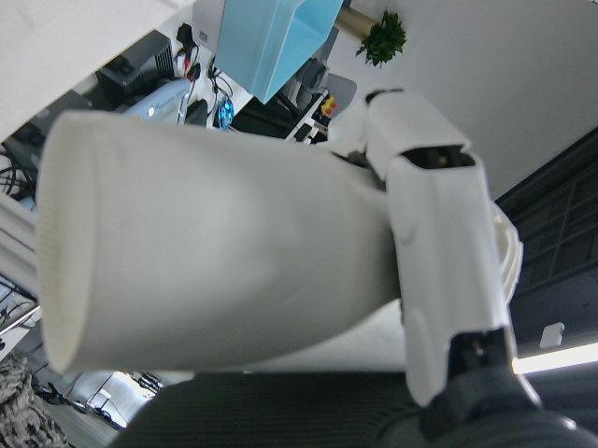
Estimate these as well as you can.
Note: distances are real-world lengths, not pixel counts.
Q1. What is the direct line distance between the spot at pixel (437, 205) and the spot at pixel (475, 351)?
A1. 1.4 inches

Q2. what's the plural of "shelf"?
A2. The plural of "shelf" is "shelves".

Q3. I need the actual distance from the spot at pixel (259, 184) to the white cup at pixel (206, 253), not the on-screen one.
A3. 0.9 inches

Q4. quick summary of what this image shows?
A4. A tilted close-up of a white cup at a white gripper, with a cluttered room behind it that has cables, a light blue container and a green plant.

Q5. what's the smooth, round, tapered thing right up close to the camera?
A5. It looks like a white cup, lying sideways in the view.

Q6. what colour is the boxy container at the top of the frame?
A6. light blue

